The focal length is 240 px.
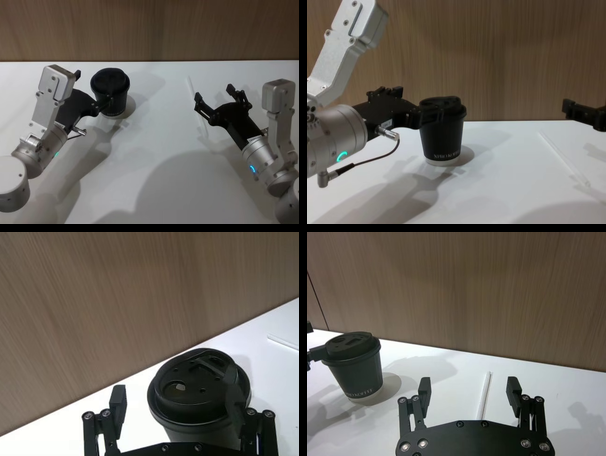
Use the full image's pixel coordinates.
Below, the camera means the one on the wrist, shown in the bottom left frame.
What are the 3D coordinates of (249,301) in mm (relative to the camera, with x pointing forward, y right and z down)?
(436, 185, -78)

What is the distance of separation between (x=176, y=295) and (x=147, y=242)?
0.090 m

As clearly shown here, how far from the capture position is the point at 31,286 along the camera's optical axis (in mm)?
305

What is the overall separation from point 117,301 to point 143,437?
18.7 centimetres

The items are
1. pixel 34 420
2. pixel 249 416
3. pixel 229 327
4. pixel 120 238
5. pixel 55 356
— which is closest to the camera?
pixel 249 416

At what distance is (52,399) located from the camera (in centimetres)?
38.0

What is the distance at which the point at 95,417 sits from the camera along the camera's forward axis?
14.2cm

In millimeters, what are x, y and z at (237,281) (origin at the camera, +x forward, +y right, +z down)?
(408, 152, -107)

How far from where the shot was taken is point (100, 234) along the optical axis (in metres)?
0.307

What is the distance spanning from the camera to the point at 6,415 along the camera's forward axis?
0.366m

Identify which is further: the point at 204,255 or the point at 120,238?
the point at 204,255

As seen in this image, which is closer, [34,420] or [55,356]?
[55,356]

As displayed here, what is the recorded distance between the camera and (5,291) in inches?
11.73

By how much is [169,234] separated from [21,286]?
0.661 feet

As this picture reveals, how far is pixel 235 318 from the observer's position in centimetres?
44.1

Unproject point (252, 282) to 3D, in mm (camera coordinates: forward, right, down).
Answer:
(420, 183, -109)

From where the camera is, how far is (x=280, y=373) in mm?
338

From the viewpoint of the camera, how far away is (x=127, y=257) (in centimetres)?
33.0

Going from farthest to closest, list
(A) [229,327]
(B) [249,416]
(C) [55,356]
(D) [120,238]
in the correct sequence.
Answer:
(A) [229,327] > (C) [55,356] > (D) [120,238] > (B) [249,416]

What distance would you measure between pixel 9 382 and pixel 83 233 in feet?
0.726

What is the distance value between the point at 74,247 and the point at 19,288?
0.083 meters

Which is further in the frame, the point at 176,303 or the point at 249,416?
the point at 176,303

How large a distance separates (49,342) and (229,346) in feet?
0.945
